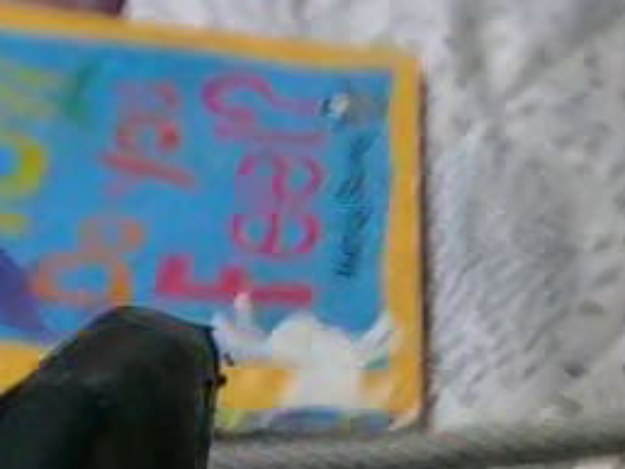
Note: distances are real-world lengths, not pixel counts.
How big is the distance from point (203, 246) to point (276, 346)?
42 millimetres

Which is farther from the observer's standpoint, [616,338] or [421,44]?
[421,44]

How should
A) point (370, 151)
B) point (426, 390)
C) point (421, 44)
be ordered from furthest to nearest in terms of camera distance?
1. point (421, 44)
2. point (370, 151)
3. point (426, 390)

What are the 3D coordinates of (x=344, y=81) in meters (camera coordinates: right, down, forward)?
(0.012, -0.055, 0.364)

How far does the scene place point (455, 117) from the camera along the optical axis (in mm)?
361

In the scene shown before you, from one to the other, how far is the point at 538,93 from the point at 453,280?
10.2cm

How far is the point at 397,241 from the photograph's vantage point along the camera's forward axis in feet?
1.009

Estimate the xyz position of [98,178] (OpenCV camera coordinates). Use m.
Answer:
(-0.065, -0.017, 0.321)

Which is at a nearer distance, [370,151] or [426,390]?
[426,390]

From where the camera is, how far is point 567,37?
1.288 ft

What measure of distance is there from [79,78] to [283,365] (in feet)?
0.452

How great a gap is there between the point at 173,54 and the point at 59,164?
0.067m

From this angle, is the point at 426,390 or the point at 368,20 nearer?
the point at 426,390

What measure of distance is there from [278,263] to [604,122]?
13.5 cm

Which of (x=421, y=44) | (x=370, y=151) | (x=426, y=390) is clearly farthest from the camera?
(x=421, y=44)

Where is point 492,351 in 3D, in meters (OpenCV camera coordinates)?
(0.051, 0.034, 0.280)

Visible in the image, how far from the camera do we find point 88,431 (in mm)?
74

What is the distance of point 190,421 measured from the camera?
9.5cm

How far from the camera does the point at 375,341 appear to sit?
28.1cm

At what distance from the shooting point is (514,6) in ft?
1.357

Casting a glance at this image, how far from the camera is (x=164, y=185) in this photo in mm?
320

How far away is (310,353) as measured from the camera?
0.278 meters

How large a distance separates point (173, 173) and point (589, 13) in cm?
19.2
